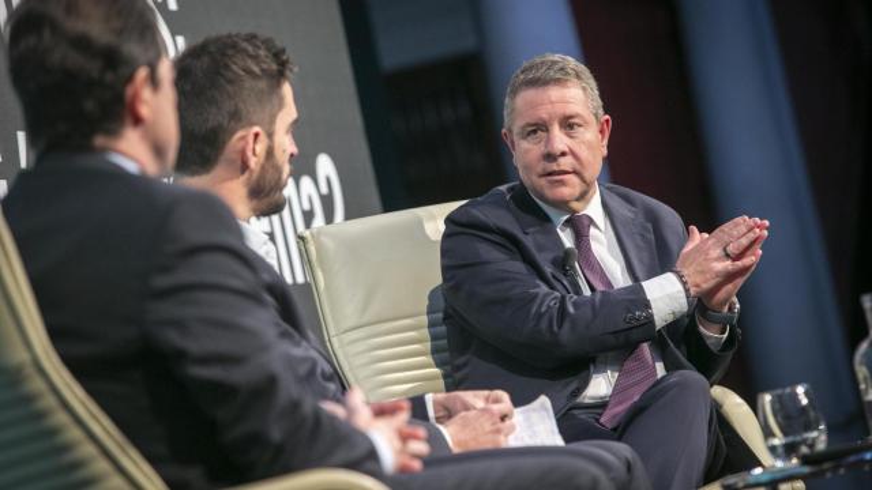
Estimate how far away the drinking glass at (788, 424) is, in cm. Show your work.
Opposite edges: (777, 388), (798, 462)
Real span ≈ 12.5 cm
Span in the image = √((798 - 777)² + (462 - 388)²) = 77 px
Focal length ≈ 2490 px
Depth = focal length · real span / span in the image = 2490 · 12.5 / 77 = 404.2 cm
